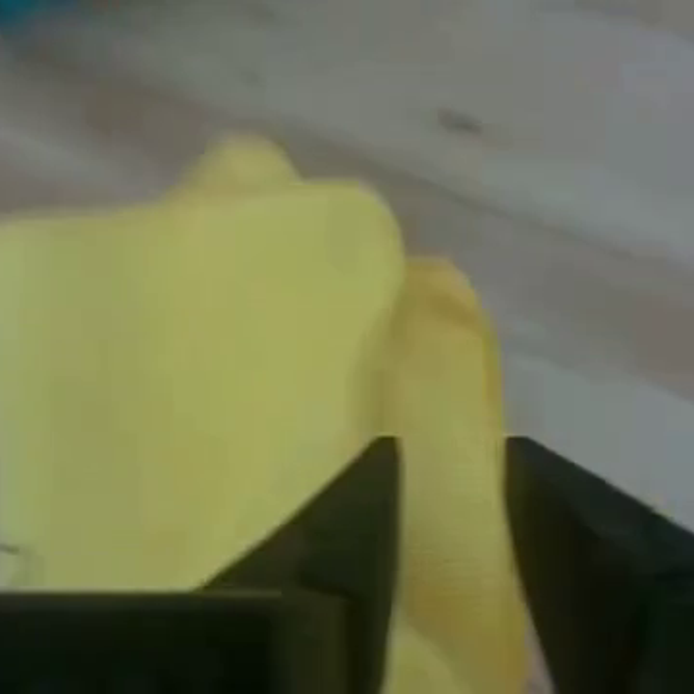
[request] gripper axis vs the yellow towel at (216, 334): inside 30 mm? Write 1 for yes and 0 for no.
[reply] 0
